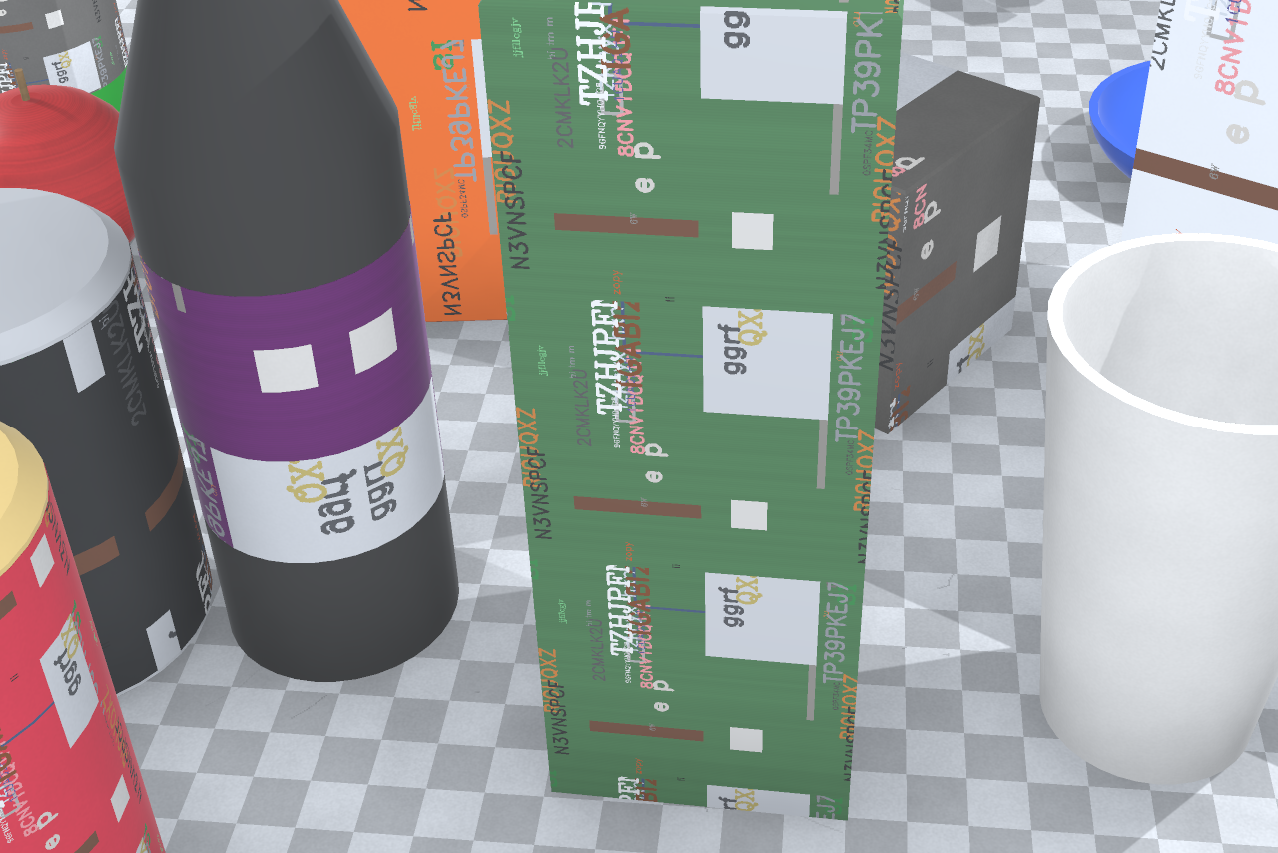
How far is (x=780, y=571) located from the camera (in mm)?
346

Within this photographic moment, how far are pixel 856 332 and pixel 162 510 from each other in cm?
18.8

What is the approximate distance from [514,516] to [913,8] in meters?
0.353

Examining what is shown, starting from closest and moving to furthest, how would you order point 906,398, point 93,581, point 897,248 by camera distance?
point 93,581 < point 897,248 < point 906,398

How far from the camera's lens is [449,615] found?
1.459 feet

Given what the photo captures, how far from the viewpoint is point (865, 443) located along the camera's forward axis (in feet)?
1.061

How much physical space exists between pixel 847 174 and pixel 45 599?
157mm

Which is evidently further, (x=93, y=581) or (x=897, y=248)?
(x=897, y=248)

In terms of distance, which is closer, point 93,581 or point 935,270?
point 93,581

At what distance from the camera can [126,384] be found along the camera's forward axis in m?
0.388

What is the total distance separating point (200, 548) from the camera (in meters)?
0.439

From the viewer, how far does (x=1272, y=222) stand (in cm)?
46.1

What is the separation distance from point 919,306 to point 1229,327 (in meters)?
0.114

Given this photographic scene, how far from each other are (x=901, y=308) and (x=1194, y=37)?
4.04 inches

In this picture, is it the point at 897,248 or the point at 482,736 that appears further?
the point at 897,248

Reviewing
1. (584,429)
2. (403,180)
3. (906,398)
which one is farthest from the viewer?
(906,398)

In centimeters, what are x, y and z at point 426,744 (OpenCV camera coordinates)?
(-5.1, 7.6, 41.3)

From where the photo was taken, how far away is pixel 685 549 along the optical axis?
1.137 feet

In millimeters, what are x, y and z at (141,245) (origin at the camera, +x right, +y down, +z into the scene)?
(-106, -38, 367)

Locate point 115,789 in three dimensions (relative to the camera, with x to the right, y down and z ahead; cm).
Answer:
(-10.2, 7.1, 33.8)

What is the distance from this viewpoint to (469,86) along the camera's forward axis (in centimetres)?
50.2

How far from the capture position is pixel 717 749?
0.382 meters

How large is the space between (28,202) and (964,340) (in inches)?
10.47
